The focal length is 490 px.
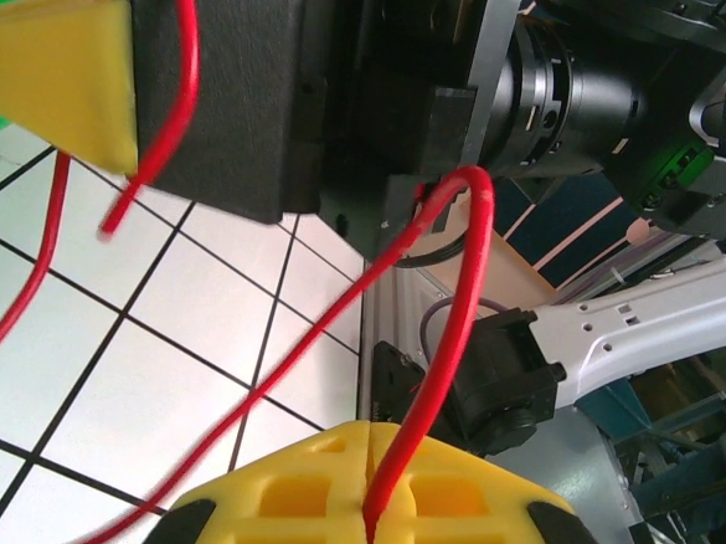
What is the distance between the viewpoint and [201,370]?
32.6 cm

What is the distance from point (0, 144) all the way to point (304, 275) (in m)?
0.258

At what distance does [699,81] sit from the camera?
16.6 cm

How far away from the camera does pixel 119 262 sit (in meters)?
0.328

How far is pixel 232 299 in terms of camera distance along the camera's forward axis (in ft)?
1.266

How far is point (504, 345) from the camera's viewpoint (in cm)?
35.3

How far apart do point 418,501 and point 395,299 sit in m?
0.514

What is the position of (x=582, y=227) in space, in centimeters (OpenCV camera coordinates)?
(29.4, -5.9, 65.4)

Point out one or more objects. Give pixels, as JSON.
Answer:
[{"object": "red cable", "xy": [459, 302]}]

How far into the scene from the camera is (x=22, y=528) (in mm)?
210

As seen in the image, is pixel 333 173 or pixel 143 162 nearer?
pixel 143 162

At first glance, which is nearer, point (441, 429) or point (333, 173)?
point (333, 173)

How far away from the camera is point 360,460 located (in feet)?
0.245

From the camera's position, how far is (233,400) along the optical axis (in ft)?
1.083

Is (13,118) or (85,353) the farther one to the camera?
(85,353)

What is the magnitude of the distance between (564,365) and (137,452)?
27.1cm

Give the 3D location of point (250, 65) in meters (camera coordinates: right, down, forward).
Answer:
(-0.023, -0.043, 0.101)

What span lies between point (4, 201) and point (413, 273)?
0.473 meters
